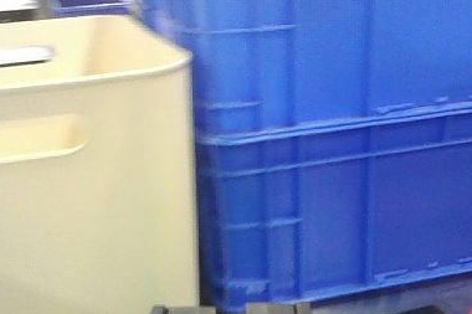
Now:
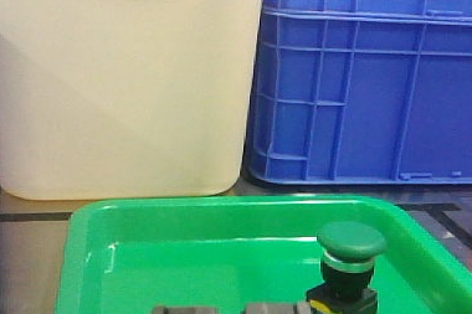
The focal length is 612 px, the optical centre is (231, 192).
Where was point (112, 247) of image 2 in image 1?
out of view
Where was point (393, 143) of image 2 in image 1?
[359, 247]
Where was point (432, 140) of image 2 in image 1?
[401, 237]
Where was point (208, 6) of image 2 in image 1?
[130, 157]
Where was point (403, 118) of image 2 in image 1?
[366, 221]
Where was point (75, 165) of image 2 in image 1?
out of view
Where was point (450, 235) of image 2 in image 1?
out of view
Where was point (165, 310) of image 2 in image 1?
on the gripper
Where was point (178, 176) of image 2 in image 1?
out of view
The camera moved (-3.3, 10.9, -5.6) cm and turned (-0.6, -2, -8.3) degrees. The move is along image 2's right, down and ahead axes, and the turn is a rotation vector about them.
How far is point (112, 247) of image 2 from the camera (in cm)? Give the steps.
In image 1: out of view, so can't triangulate
Depth ≈ 45.6 cm
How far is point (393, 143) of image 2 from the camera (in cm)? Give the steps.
In image 1: (359, 247)
Lens distortion: small
Corrected for the turn = (359, 247) rotated by (0.6, 2, 8.3) degrees = (372, 261)
Shift in y = 261 − 143 = 118 px
Pixels from centre = 261 − 192 = 69 px
Depth = (focal length × move down − pixels from centre × move ahead) / shift = (612 × 10.9 − 69 × (-5.6)) / 118 = (6670.8 − (-386.4)) / 118 = 7057.2 / 118 = 59.8 cm
